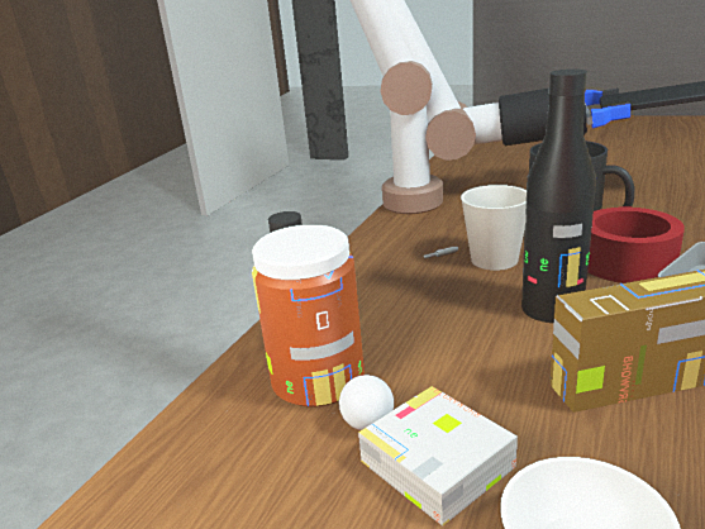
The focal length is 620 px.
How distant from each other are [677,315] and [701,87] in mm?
468

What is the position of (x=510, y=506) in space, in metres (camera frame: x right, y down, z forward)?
(0.097, 0.149, 0.382)

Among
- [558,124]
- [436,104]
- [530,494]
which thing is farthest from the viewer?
[436,104]

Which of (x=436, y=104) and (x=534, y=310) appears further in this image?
(x=436, y=104)

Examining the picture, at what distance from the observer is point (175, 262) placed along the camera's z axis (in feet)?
7.778

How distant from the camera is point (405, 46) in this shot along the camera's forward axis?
821 mm

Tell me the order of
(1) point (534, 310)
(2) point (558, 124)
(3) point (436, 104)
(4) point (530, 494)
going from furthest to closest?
(3) point (436, 104), (1) point (534, 310), (2) point (558, 124), (4) point (530, 494)

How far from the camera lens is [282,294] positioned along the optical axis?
18.56 inches

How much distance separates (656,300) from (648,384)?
0.072m

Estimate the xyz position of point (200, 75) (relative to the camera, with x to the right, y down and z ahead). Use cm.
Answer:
(-64.9, -80.8, 265.5)

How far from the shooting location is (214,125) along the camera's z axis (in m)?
2.778

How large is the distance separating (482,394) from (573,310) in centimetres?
10.8

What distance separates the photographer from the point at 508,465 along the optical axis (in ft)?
1.426

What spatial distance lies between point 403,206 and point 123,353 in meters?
1.233

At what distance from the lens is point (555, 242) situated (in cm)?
57.2

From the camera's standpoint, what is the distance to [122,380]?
168.9cm

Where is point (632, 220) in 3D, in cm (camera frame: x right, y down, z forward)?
(32.1, -5.0, 72.3)

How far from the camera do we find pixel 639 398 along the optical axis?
498 mm

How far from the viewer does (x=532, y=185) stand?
56.8 cm

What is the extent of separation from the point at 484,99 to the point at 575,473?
43.92 inches

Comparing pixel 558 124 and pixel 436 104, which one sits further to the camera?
pixel 436 104

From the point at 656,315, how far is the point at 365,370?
0.242 metres
